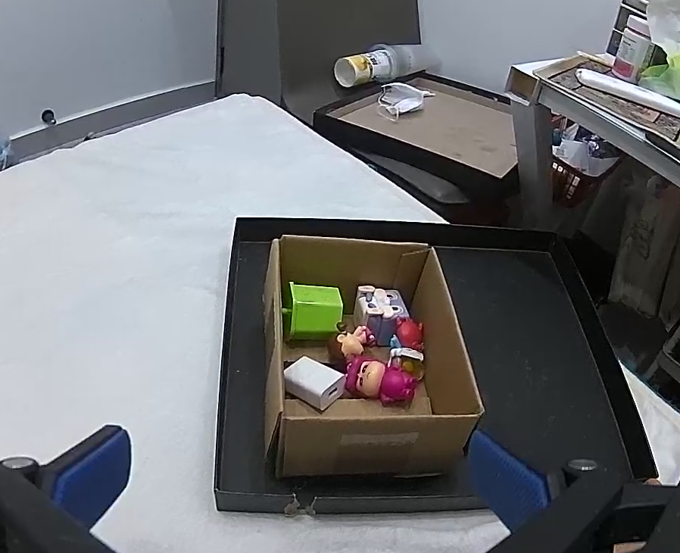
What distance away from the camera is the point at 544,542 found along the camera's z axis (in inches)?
2.75

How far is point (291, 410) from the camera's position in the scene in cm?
46.3

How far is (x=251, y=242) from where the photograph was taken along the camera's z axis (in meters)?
0.64

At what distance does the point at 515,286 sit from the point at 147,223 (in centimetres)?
44.3

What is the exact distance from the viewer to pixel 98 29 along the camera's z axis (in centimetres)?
148.2

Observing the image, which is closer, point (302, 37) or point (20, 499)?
point (20, 499)

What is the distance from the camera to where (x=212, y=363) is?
0.51m

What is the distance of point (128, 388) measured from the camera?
1.542 feet

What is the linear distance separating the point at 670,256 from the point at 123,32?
1.59 m

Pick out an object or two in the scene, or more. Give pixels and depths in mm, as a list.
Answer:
- black tray (528, 338): 582 mm

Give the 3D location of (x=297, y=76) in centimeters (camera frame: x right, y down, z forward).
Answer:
(-7.7, -37.6, 101.5)

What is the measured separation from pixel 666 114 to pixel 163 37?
61.20 inches

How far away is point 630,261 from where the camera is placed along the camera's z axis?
2.798ft

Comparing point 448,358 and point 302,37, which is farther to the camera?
point 302,37

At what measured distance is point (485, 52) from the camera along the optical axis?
3.634ft

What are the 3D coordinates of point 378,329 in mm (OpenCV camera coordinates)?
(35, 48, 515)

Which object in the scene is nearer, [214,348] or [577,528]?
[577,528]

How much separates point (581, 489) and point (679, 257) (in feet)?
2.86
